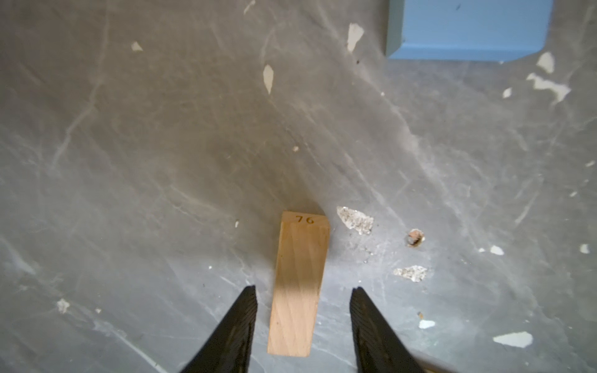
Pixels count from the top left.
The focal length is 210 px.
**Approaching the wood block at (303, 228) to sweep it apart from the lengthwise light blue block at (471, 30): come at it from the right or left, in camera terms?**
right

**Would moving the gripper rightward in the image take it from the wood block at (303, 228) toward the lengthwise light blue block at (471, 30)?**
yes

